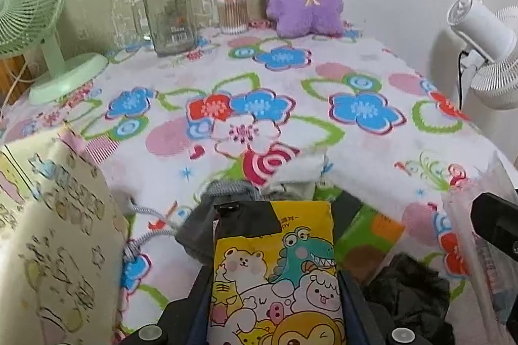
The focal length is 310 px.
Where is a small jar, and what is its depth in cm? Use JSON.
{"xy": [173, 35], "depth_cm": 44.2}
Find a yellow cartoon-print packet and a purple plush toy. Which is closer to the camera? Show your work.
Yellow cartoon-print packet: pixel (276, 328), depth: about 9.3 cm
Purple plush toy: pixel (305, 3), depth: about 44.7 cm
Compare the depths: 9.3 < 44.7
Closer to the camera: yellow cartoon-print packet
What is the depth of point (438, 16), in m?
0.623
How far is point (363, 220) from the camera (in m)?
0.185
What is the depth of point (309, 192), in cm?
17.4
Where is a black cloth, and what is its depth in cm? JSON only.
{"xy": [412, 291], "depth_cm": 14.3}
